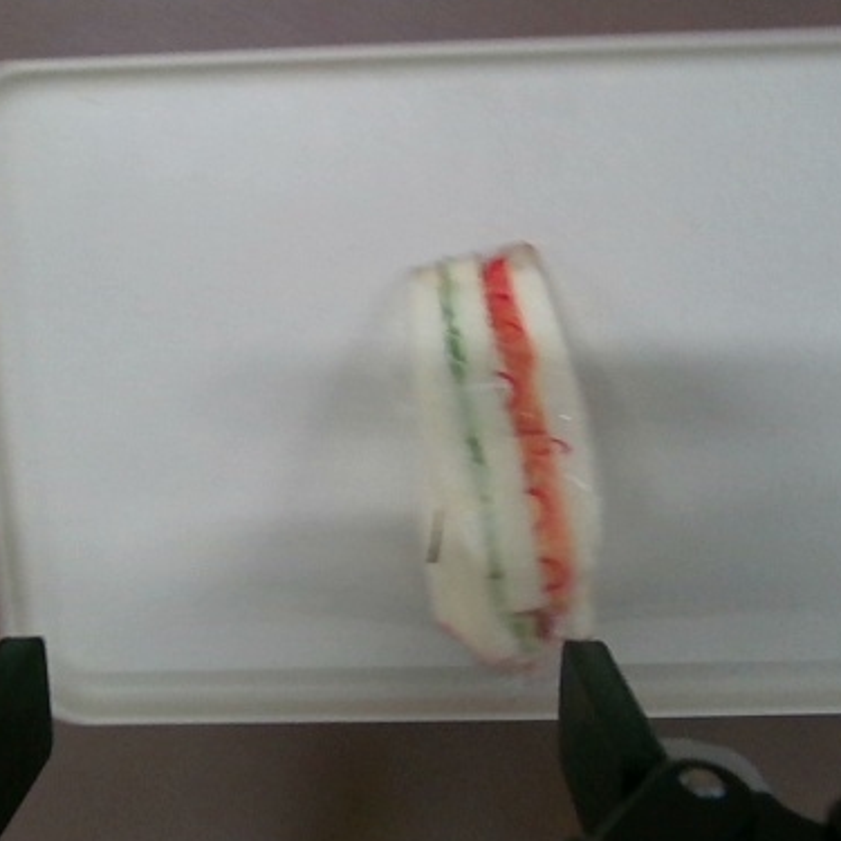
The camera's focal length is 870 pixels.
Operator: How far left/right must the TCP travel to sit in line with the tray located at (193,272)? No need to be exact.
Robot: left: 6 centimetres
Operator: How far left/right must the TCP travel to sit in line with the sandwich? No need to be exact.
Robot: right: 6 centimetres
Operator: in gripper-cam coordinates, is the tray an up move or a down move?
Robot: up
